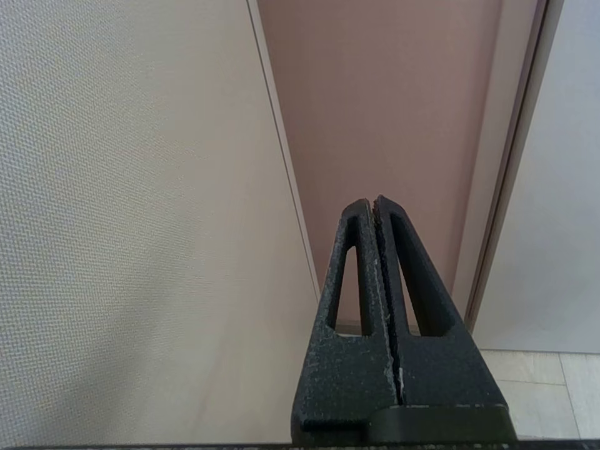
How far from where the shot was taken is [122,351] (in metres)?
0.229

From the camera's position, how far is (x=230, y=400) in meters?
0.353

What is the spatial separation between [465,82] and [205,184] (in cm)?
34.2

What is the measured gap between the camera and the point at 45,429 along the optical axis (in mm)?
182

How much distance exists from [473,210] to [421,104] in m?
0.190

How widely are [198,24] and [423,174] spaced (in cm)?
37.8

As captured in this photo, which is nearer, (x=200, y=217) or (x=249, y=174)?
(x=200, y=217)

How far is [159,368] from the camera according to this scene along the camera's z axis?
260mm

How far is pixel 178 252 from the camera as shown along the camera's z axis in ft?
0.925

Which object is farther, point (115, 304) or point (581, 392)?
point (581, 392)

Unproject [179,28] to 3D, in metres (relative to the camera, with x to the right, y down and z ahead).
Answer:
(-0.081, -0.132, 0.280)

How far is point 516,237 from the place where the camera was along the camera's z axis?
530mm

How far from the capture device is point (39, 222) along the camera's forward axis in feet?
0.596

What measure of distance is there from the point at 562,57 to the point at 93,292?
17.14 inches

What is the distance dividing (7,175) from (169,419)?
18.0 cm

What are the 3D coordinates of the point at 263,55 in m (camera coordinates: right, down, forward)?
(-0.038, -0.178, 0.430)

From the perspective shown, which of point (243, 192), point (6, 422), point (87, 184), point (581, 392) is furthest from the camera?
point (581, 392)

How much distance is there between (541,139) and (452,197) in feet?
0.564

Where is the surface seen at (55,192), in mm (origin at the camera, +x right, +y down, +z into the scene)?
(-109, -14, 189)

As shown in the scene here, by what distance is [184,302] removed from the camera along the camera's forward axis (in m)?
0.288

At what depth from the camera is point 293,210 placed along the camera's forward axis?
0.531 m

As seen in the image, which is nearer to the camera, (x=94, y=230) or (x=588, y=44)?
(x=94, y=230)

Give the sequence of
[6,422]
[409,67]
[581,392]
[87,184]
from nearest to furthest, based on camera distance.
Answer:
[6,422] < [87,184] < [409,67] < [581,392]
